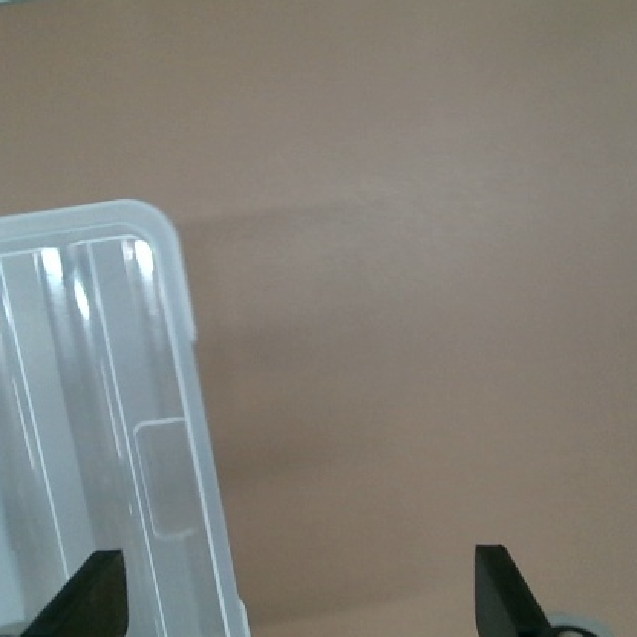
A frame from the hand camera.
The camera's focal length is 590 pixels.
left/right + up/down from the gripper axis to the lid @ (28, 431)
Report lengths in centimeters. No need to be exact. 26 cm to the left, then 6 cm down
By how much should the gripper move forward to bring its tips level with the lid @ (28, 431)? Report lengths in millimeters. 342 mm
